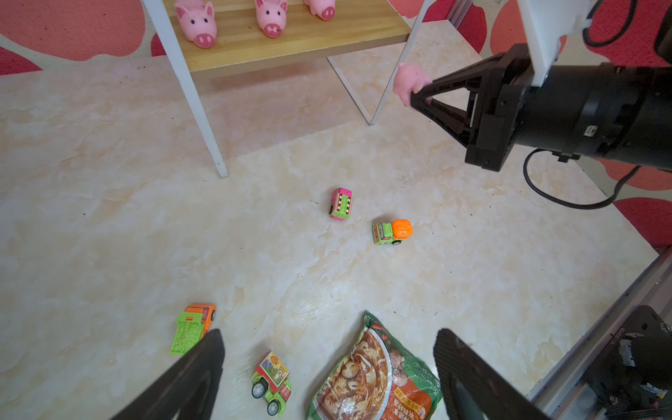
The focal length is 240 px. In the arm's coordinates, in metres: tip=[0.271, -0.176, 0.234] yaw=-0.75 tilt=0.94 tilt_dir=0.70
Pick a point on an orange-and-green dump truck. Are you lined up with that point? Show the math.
Orange-and-green dump truck: pixel (193, 327)
Where the gripper would land if lowered vertically: (300, 335)
Error right in the image ≈ -0.116 m
Error up in the image ≈ 0.010 m
Image right, in the arm's axes = (cos(yaw), sin(yaw)) = (cos(-0.75), sin(-0.75)) = (0.732, -0.682)
Image up, in the arm's axes = (-sin(yaw), cos(yaw)) = (0.682, 0.732)
Move = error right * image right + error up * image up = -0.116 * (0.732, -0.682) + 0.010 * (0.682, 0.732) = (-0.078, 0.086) m
New position = tip + move = (0.271, -0.176) + (-0.078, 0.086) = (0.193, -0.090) m
Distance to move = sqrt((-0.078)^2 + 0.086^2) = 0.116 m
Lined up (within 0.02 m)? 0.116 >= 0.02, so no
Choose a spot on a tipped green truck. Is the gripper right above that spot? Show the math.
Tipped green truck: pixel (272, 382)
Where the gripper would land if lowered vertically: (300, 335)
Error right in the image ≈ -0.028 m
Error up in the image ≈ -0.040 m
Image right, in the arm's axes = (cos(yaw), sin(yaw)) = (cos(-0.75), sin(-0.75)) = (0.732, -0.682)
Image up, in the arm's axes = (-sin(yaw), cos(yaw)) = (0.682, 0.732)
Move = error right * image right + error up * image up = -0.028 * (0.732, -0.682) + (-0.040) * (0.682, 0.732) = (-0.048, -0.010) m
New position = tip + move = (0.271, -0.176) + (-0.048, -0.010) = (0.223, -0.186) m
Distance to move = sqrt((-0.048)^2 + (-0.010)^2) = 0.049 m
Lined up (within 0.02 m)? 0.049 >= 0.02, so no
